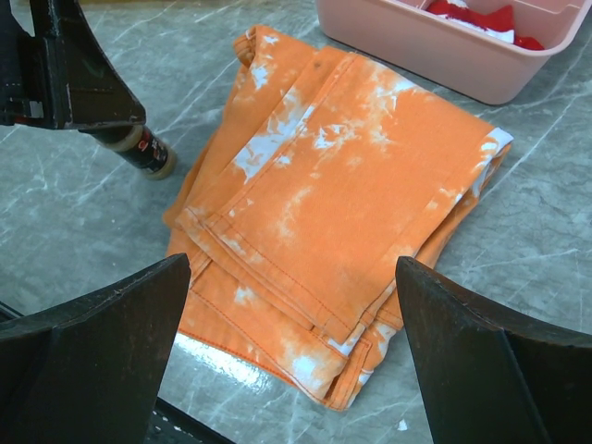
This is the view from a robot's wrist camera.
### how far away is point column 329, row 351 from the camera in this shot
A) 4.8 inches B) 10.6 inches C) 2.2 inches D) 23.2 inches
B) 10.6 inches

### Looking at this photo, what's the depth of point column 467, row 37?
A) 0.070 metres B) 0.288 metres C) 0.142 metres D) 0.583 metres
B) 0.288 metres

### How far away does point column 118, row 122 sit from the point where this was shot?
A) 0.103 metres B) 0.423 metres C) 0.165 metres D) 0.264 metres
D) 0.264 metres

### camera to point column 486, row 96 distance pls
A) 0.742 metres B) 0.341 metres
B) 0.341 metres

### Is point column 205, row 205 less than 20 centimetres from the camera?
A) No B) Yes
A) No

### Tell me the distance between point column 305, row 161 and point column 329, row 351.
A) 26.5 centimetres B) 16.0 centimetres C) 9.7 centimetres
B) 16.0 centimetres

